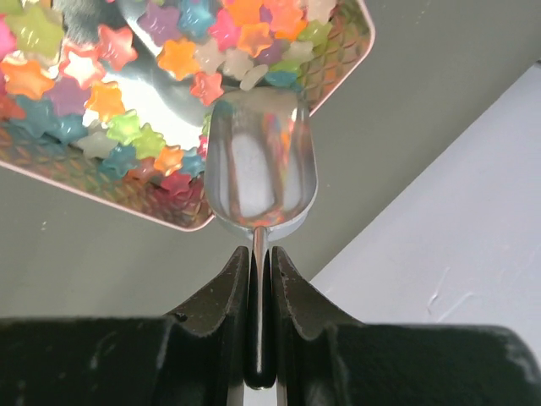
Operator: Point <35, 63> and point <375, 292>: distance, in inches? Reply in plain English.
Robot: Measured point to point, point <35, 63> and point <375, 292> are 17.6 inches apart.
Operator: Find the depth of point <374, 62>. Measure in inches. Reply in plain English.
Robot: The range from the camera to point <374, 62> is 10.7 inches.
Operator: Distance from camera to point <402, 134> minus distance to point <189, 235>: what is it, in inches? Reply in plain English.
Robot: The extra depth of point <402, 134> over point <189, 235> is 2.3 inches.
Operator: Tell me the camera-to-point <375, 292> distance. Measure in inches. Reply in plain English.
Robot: Point <375, 292> is at a depth of 18.3 inches.
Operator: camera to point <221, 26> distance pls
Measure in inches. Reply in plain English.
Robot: The range from the camera to point <221, 26> is 7.4 inches.
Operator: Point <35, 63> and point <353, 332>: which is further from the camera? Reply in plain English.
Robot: Comparing how far point <35, 63> and point <353, 332> are from the camera, the farther is point <35, 63>.
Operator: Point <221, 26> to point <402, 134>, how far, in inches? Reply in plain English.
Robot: The segment joining point <221, 26> and point <402, 134> has a length of 9.6 inches.
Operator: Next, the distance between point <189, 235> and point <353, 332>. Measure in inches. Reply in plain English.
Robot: distance from point <189, 235> to point <353, 332> is roughly 11.1 inches
